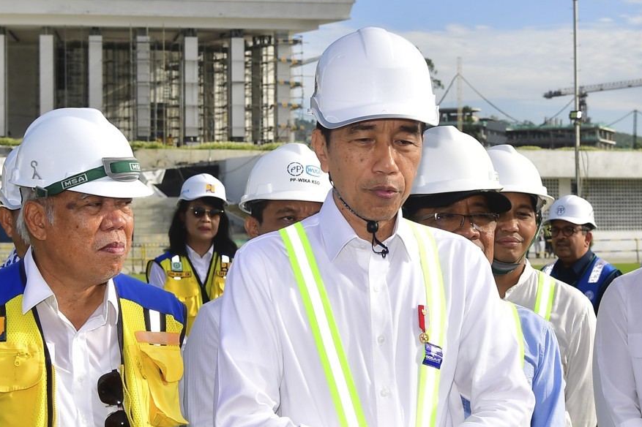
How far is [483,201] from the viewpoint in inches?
167

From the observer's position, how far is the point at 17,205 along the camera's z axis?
5.11 meters

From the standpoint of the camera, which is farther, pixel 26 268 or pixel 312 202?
pixel 312 202

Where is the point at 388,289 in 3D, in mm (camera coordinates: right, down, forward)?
(205, 233, 2731)

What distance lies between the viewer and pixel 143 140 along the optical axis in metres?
55.9

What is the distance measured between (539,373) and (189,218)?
16.9 ft

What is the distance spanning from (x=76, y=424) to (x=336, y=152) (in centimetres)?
135

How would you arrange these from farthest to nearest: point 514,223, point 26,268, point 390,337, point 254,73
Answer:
point 254,73 > point 514,223 > point 26,268 > point 390,337

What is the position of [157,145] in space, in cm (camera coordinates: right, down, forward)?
(-869, -363, 4815)

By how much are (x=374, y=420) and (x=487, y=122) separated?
2960 inches

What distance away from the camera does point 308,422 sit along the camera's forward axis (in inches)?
103

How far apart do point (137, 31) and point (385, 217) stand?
183 feet

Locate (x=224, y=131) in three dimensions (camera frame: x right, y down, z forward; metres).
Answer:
(-6.55, -5.54, 61.46)

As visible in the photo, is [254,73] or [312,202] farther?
[254,73]

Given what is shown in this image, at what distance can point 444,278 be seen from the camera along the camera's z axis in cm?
282

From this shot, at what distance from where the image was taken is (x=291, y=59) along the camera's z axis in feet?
191

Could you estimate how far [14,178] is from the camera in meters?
3.45

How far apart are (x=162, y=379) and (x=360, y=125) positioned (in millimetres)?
1282

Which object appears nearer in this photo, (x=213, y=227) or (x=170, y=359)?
(x=170, y=359)

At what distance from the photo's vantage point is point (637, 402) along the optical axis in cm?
391

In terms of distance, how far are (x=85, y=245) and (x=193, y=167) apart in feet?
141

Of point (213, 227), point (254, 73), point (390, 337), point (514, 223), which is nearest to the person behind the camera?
point (390, 337)

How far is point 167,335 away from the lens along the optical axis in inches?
136
